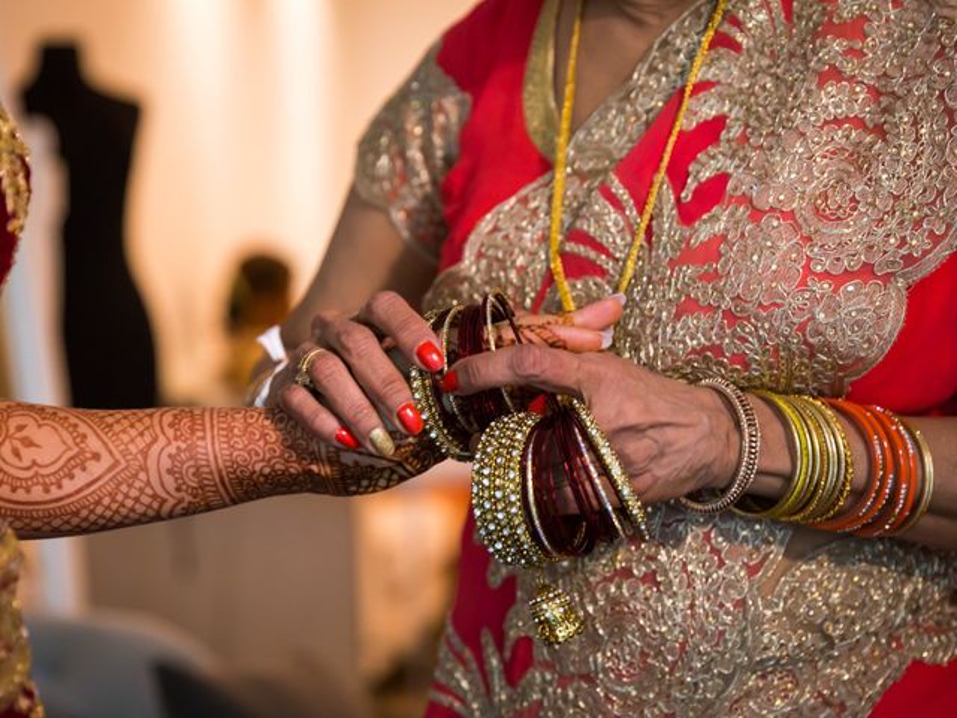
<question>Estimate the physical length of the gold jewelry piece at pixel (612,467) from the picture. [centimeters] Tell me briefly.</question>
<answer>Estimated 7.3 cm.</answer>
